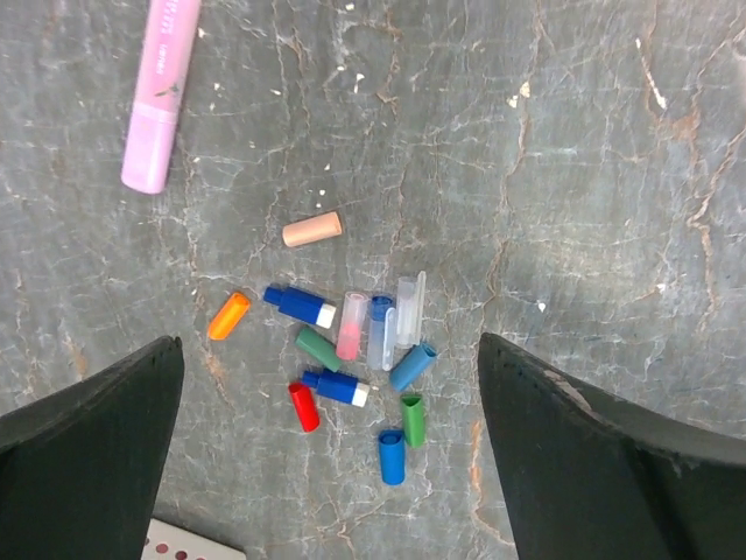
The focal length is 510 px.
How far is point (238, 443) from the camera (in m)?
0.34
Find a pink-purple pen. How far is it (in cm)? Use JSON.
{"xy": [171, 26], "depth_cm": 24.2}
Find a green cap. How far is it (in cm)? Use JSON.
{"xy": [415, 425], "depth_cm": 29.7}
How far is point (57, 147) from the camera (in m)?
0.29
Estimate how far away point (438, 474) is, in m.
0.32
